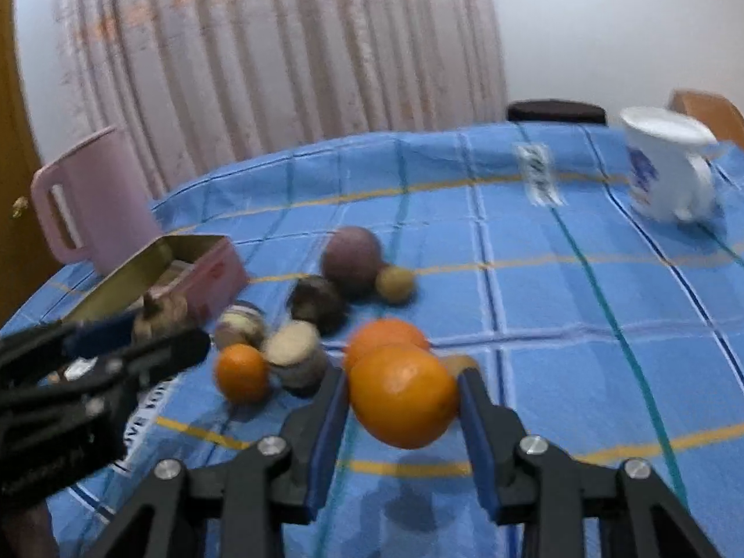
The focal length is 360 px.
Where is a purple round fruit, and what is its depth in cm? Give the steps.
Position in the image: (350, 263)
Edges: (324, 249), (378, 272)
Apparent span = √((378 - 324)² + (272 - 249)²) = 59 px
Actual span ≈ 4.0 cm
Depth = focal length · actual span / apparent span = 360 · 4.0 / 59 = 24.4 cm
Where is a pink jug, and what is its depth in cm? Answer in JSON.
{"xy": [105, 184], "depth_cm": 37.4}
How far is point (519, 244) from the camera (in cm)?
27.8
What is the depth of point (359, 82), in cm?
135.3
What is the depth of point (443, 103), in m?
1.87
